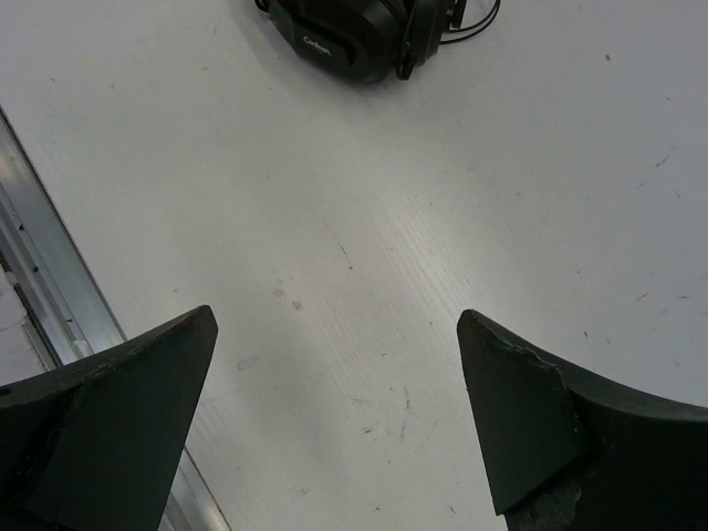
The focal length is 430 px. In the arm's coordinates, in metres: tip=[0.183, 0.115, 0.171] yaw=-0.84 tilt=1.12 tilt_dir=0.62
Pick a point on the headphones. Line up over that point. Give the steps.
Headphones: at (355, 39)
Going straight down, the gripper lands at: (293, 344)
Offset right in the picture ≈ 0.028 m
Offset up in the picture ≈ 0.201 m
Picture right, in the arm's axes = (cos(yaw), sin(yaw)) = (cos(-0.84), sin(-0.84)) = (0.667, -0.745)
Picture up, in the arm's axes = (-sin(yaw), cos(yaw)) = (0.745, 0.667)
Move = offset right · picture right + offset up · picture up = 0.028 · (0.667, -0.745) + 0.201 · (0.745, 0.667) = (0.168, 0.113) m
Goal = tip + move = (0.183, 0.115) + (0.168, 0.113) = (0.351, 0.228) m
Length of the move = √(0.168² + 0.113²) = 0.202 m
Lined up before the move (within 0.02 m)? 0.202 ≥ 0.02, so no
